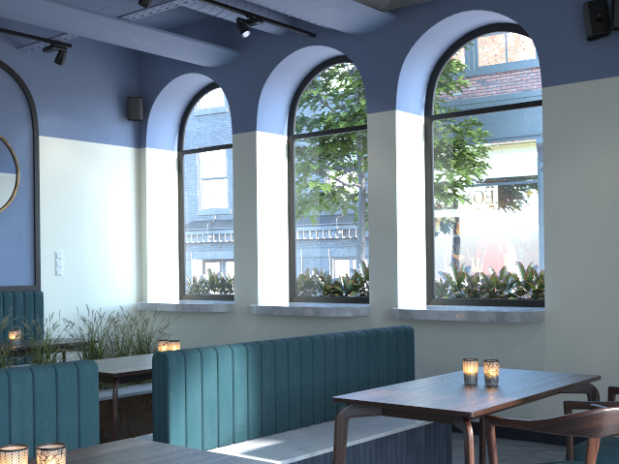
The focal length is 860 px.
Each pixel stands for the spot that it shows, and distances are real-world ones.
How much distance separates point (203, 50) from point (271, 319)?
8.64 ft

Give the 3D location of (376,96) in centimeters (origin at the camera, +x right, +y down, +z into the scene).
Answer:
(58, -117, 752)

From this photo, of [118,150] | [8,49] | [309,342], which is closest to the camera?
[309,342]

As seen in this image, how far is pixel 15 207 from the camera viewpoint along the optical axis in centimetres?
817

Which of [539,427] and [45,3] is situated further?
[45,3]

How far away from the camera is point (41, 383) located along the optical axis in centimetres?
343

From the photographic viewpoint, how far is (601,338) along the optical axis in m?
6.26

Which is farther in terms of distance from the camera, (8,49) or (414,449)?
(8,49)

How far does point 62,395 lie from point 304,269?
5189 millimetres

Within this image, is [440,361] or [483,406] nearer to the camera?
[483,406]

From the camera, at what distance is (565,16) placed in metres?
6.50

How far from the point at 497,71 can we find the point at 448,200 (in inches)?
45.6

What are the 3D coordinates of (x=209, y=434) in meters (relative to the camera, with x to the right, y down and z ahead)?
(-0.49, 0.99, 4.17)

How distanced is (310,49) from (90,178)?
8.77ft

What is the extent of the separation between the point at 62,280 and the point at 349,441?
502 cm

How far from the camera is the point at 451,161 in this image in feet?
25.0

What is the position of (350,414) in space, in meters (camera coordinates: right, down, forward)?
(0.18, 0.82, 3.85)

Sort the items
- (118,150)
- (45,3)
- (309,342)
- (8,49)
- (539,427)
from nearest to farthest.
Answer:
1. (539,427)
2. (309,342)
3. (45,3)
4. (8,49)
5. (118,150)

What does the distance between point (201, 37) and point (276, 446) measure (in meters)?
5.61

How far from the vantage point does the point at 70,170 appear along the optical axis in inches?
342

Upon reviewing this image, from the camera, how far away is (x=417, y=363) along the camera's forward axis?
7184mm

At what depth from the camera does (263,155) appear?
333 inches

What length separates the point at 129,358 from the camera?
5603 millimetres
